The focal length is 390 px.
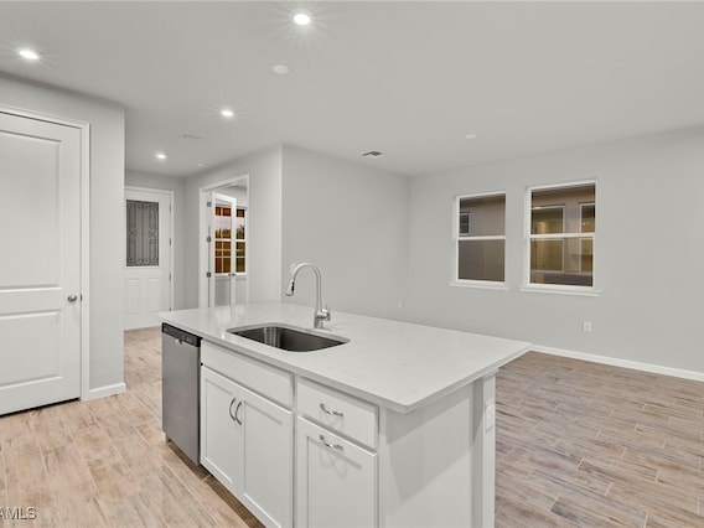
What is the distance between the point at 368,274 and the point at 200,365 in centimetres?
377

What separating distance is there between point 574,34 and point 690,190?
287 cm

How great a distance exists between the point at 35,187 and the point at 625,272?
227 inches

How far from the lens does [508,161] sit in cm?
531

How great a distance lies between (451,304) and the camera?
5.97m

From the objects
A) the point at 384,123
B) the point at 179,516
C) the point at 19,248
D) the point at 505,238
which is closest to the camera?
the point at 179,516

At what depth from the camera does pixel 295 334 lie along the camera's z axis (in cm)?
225

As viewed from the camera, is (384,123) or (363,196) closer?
(384,123)

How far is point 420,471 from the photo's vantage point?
132 centimetres

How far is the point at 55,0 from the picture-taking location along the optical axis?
2.01 metres

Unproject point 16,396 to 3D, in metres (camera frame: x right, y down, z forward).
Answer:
(-2.56, 1.01, 2.93)

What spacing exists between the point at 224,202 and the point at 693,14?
5666mm

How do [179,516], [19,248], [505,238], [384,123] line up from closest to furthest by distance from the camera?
[179,516]
[19,248]
[384,123]
[505,238]

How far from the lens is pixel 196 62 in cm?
265

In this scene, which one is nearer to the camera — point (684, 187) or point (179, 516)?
point (179, 516)

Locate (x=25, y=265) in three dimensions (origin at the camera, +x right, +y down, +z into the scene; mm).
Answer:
(-2500, 14, 2932)

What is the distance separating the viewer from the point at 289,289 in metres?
2.13

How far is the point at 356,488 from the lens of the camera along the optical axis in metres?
1.27

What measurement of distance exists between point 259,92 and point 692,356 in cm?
497

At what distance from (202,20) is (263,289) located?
3058mm

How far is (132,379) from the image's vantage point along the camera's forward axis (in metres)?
3.77

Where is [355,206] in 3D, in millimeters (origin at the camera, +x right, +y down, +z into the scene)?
(42, -810, 5450)

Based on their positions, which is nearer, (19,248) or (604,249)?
(19,248)
